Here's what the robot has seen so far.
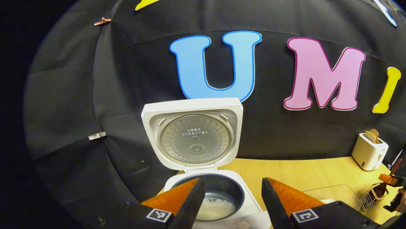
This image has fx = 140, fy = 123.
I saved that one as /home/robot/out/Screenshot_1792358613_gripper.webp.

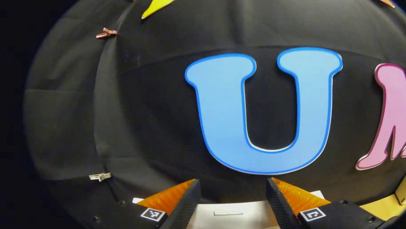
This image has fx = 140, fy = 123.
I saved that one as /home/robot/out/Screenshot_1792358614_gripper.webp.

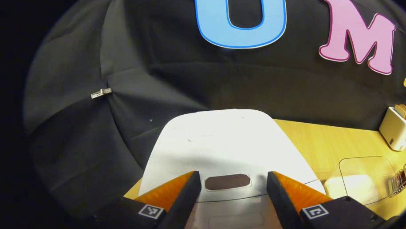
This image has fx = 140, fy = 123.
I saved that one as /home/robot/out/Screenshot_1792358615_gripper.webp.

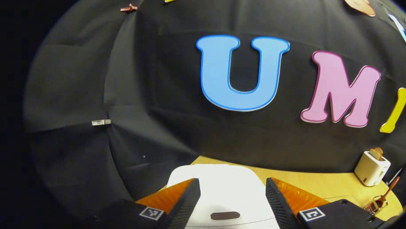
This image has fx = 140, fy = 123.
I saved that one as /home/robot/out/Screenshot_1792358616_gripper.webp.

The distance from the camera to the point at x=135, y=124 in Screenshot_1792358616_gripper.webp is 69.7 cm.
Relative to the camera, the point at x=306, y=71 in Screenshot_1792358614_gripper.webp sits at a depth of 19.8 cm.
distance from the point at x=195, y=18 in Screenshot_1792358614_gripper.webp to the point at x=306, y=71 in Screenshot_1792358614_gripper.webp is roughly 30.9 cm
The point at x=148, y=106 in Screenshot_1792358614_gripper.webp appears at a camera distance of 44.3 cm.
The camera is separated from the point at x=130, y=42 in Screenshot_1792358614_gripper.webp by 45.0 cm.
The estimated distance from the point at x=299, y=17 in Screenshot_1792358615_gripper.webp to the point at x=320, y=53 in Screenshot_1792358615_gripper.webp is 14.9 cm.
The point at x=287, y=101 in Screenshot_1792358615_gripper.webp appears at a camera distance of 47.8 cm.
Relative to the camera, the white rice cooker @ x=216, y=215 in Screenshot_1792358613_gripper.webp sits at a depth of 33.3 cm.
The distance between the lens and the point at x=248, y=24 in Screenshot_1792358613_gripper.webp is 37.1 cm.
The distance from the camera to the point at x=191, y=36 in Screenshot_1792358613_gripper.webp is 45.1 cm.
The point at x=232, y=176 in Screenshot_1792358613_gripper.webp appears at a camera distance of 39.1 cm.
